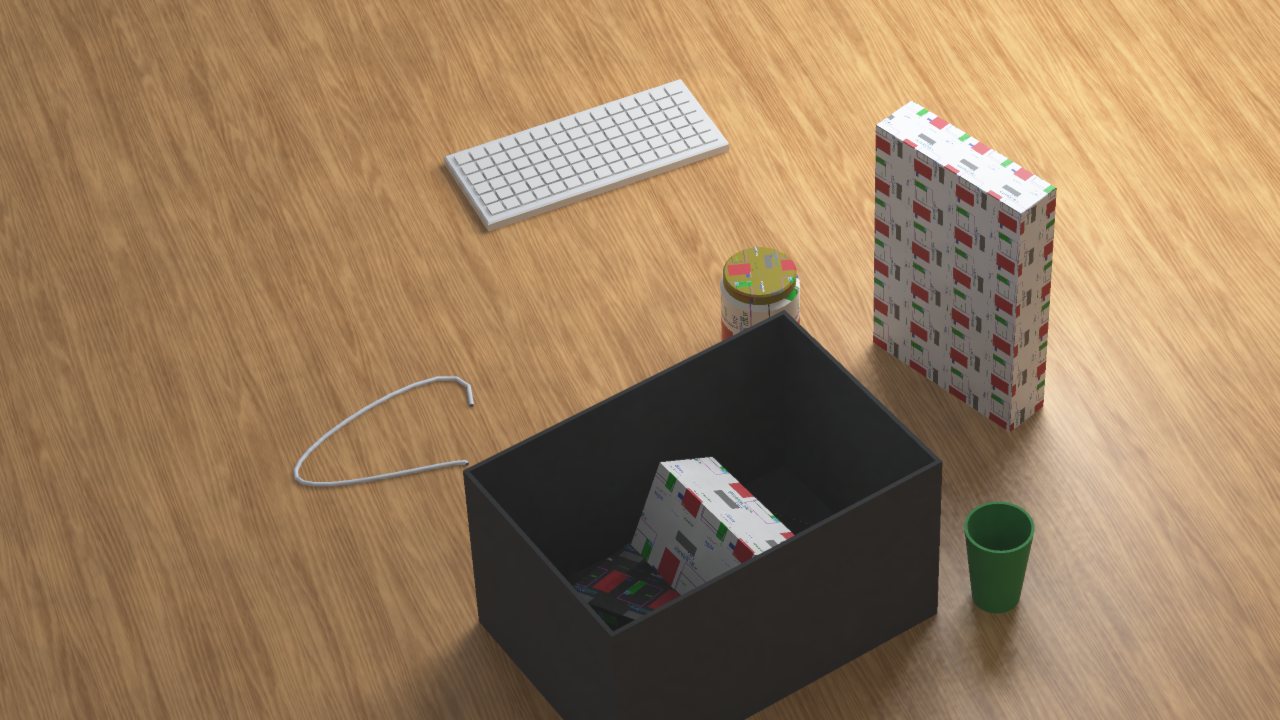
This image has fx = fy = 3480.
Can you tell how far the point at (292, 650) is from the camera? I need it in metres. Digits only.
3.49
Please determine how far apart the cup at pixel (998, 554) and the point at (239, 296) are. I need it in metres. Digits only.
0.95
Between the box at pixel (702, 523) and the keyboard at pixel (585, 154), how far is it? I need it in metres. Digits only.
0.74
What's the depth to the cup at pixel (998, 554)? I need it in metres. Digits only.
3.41
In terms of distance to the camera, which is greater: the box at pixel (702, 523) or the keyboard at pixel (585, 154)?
keyboard
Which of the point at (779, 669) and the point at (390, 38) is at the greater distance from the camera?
point at (390, 38)
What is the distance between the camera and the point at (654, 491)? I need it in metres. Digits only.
3.43
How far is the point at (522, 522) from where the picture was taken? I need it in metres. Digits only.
3.44
